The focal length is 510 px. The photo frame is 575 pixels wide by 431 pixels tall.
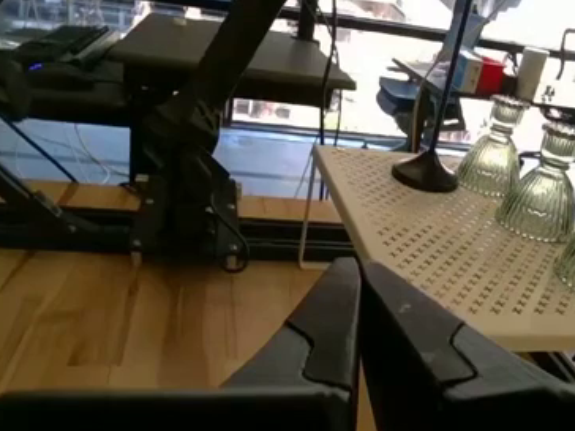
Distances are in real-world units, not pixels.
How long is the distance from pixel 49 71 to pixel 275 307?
25.84 inches

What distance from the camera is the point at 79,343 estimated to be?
0.47 metres

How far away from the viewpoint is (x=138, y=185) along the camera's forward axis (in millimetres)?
742

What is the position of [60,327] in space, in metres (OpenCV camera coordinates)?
(-0.206, 0.102, 0.483)

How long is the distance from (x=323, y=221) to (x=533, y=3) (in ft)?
11.02

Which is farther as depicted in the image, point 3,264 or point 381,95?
point 381,95

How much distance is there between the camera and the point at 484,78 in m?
2.12

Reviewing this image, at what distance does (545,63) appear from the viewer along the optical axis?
2.11 meters

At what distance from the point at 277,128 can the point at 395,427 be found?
3352 mm

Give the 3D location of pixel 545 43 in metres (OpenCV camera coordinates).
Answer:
(1.790, -1.192, 3.378)

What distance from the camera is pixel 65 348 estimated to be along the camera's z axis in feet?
1.51

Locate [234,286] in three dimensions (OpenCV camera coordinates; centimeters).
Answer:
(-5.7, 7.8, 57.4)

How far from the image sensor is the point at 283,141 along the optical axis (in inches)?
129.75

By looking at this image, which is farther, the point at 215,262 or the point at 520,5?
the point at 520,5

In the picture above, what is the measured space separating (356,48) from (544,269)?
10.241ft

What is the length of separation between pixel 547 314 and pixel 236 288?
335 millimetres

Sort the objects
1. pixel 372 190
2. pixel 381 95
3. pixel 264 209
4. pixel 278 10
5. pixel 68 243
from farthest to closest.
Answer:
pixel 381 95 > pixel 264 209 > pixel 68 243 > pixel 278 10 > pixel 372 190

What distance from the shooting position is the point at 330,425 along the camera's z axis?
3.5 centimetres

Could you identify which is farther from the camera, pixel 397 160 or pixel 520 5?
pixel 520 5

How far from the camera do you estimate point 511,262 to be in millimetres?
378

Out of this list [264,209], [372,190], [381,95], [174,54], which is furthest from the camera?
[381,95]

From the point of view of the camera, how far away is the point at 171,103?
566 mm

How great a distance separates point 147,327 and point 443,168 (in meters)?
0.33
